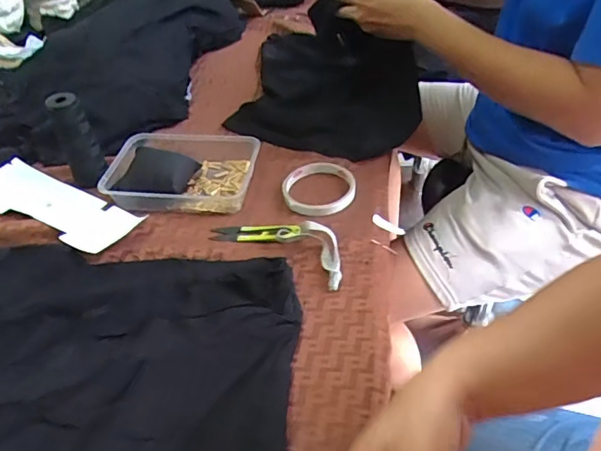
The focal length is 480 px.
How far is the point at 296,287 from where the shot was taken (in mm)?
471

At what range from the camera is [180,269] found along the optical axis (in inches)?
19.40

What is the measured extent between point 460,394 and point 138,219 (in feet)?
1.278

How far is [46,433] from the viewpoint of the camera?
37.2cm

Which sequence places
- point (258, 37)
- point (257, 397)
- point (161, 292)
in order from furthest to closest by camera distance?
point (258, 37)
point (161, 292)
point (257, 397)

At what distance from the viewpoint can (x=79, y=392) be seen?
394 millimetres

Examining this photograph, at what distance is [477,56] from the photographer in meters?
0.580

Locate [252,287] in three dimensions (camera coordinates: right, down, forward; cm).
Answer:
(-4.5, 5.8, 45.4)

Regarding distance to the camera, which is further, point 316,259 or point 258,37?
point 258,37

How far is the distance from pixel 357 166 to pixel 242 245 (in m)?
0.181

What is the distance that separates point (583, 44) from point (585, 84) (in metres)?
0.053

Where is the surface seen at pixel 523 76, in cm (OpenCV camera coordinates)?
(25.8, -17.3, 55.7)

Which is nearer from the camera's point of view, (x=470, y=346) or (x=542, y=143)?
(x=470, y=346)

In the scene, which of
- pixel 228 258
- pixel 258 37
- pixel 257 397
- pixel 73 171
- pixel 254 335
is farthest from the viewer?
pixel 258 37

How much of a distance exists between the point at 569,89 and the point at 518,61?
0.068 metres

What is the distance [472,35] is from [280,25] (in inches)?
21.88

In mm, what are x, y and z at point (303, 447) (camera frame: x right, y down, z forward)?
(2, 168, 362)

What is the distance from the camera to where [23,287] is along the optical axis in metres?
0.462

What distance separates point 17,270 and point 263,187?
277 mm

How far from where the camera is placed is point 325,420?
1.229ft

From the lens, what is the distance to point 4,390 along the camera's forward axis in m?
0.396

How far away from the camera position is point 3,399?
39.2cm

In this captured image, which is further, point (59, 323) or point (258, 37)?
point (258, 37)
